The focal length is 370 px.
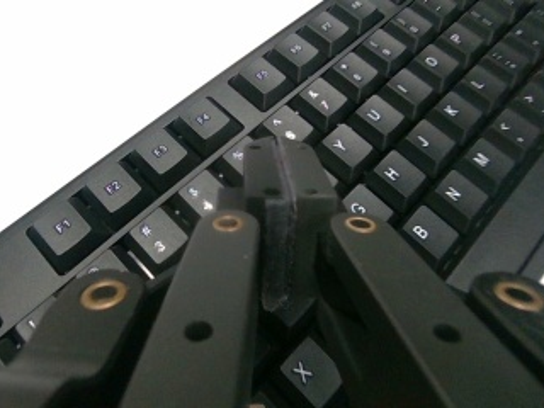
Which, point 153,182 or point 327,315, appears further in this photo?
point 153,182

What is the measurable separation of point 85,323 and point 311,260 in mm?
52

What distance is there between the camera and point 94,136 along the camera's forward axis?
14.1 cm

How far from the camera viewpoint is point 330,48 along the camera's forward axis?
5.73 inches

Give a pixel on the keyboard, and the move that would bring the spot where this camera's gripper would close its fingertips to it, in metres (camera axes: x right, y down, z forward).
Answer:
(432, 128), offset (0.059, -0.022, 0.026)

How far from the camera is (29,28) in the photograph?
162 mm

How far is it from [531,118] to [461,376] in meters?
0.130

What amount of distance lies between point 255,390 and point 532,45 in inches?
6.67

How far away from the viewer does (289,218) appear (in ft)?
0.278

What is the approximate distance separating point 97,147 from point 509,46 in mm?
169

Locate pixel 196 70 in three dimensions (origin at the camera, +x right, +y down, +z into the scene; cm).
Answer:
(-3.4, -5.9, 16.1)

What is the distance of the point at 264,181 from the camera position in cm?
9.0

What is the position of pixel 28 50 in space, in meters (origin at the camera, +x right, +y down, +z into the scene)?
(-0.109, -0.069, 0.156)

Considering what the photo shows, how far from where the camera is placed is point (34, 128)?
14.0 cm

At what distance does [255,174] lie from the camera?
93mm

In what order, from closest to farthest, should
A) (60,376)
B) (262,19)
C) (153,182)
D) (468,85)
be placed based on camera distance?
(60,376) → (153,182) → (468,85) → (262,19)

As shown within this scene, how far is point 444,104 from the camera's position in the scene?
13.9 centimetres

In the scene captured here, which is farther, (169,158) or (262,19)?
(262,19)
